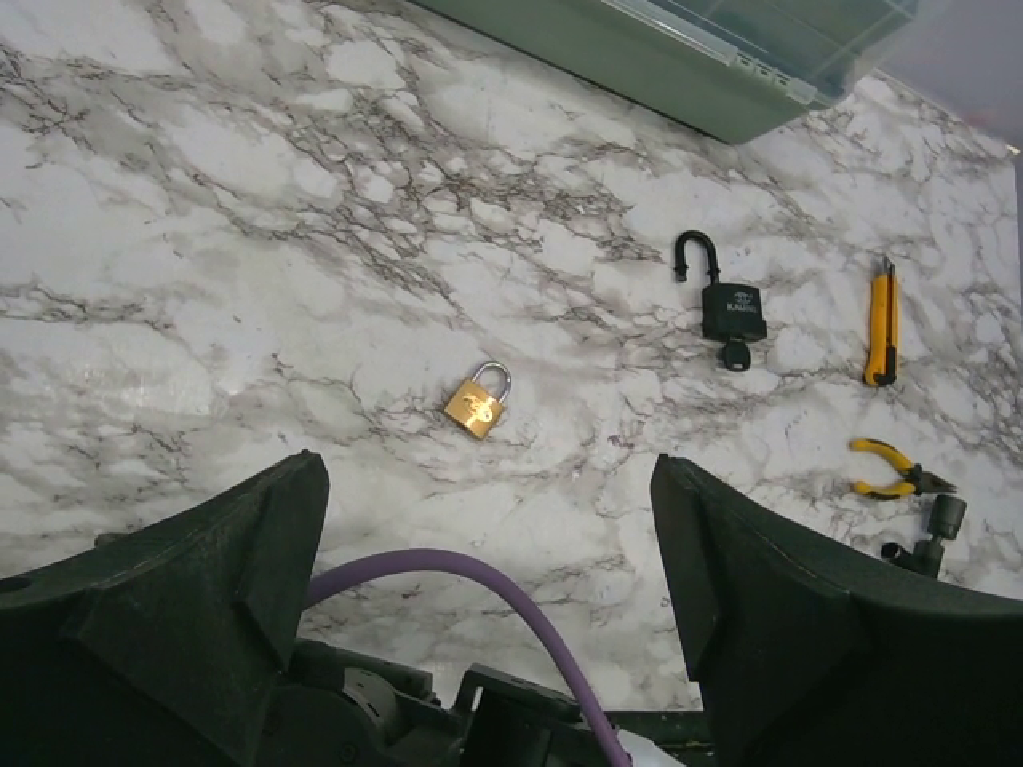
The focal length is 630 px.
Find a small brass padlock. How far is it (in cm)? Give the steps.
Position in the image: (473, 408)
Opposite edges: (465, 382), (503, 412)
Apparent size = sqrt((503 - 465)**2 + (412 - 382)**2) = 48 px
Actual size ~ 3.6 cm
Depth = focal length * actual size / apparent size = 630 * 3.6 / 48 = 47.2 cm
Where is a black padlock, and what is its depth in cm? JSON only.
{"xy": [732, 310], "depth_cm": 55.3}
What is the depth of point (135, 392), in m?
0.380
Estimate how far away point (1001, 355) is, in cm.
76.0
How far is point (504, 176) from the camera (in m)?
0.507
